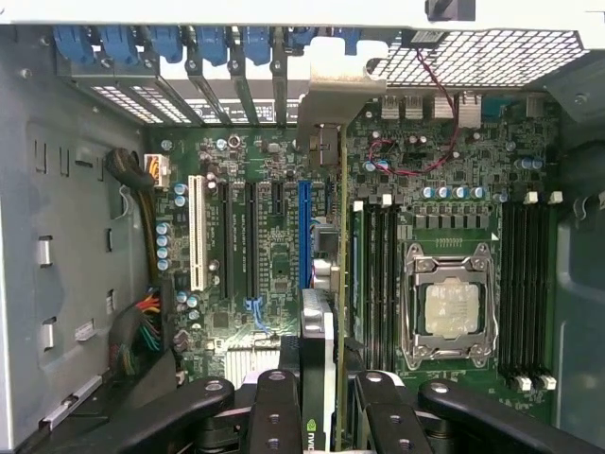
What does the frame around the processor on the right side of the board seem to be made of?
The frame around the processor seems to be made of silvery metal.
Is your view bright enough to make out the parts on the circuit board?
Yes, the view is bright enough to make out the slots and other parts on the board.
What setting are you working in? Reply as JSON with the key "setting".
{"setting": "inside an open computer case"}
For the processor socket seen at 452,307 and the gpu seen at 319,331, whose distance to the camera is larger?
the processor socket
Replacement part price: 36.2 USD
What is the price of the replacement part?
The replacement part costs 36.2 USD.
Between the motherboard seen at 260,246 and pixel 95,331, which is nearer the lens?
pixel 95,331
